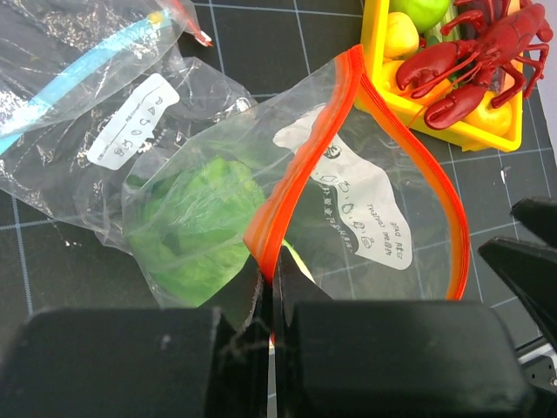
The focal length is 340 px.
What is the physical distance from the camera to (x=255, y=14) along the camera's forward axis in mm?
399

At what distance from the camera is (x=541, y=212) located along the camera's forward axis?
0.18m

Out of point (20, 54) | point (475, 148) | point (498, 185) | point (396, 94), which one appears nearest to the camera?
point (20, 54)

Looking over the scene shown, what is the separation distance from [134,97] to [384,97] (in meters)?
0.26

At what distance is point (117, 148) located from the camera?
1.040ft

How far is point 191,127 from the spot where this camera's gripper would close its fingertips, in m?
0.23

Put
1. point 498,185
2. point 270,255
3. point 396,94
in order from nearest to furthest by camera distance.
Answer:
point 270,255 < point 396,94 < point 498,185

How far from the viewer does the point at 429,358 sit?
0.03m

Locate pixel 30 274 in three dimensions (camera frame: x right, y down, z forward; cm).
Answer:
(-21.4, 5.5, 29.0)

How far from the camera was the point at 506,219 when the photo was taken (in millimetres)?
520

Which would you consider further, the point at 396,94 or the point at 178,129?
the point at 396,94

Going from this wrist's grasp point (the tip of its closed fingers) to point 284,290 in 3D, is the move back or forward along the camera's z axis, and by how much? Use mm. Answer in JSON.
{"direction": "back", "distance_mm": 56}

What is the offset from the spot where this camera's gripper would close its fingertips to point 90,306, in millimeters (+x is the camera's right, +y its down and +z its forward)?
(-166, 67, 155)

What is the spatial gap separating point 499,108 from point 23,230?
53.9 cm

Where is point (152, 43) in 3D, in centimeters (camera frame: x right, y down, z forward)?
(-11.9, -15.7, 31.7)

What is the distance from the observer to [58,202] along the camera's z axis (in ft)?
0.98

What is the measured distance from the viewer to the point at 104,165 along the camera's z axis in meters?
0.31

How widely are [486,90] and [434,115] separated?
9.4cm

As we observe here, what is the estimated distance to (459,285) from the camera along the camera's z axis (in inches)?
6.18

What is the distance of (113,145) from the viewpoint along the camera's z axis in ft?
1.03

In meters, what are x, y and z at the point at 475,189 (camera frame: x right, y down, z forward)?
(0.291, -0.032, 0.503)

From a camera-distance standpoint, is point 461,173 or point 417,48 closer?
point 417,48

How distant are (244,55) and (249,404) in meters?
0.39

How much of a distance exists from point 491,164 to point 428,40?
21.4 cm

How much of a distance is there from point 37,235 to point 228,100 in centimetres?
21.1

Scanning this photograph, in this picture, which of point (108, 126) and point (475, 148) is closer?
point (108, 126)

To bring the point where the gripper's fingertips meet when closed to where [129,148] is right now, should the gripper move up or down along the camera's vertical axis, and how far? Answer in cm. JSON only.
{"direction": "up", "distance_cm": 7.7}
